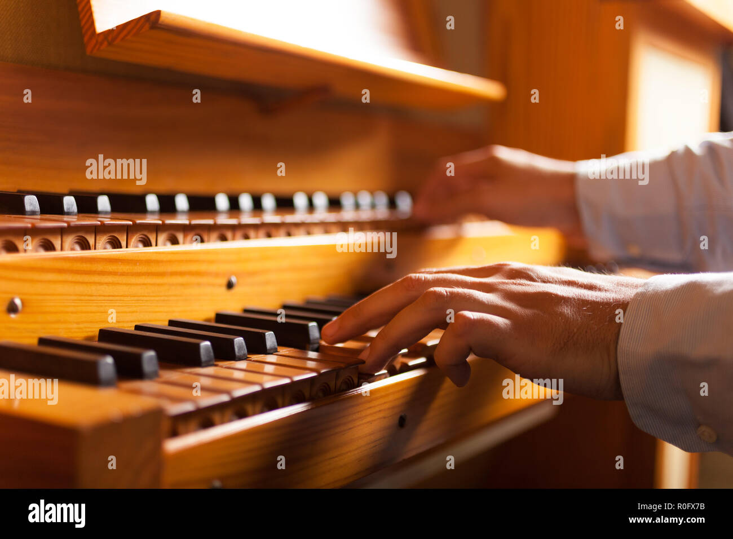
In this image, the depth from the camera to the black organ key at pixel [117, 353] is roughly 53cm.
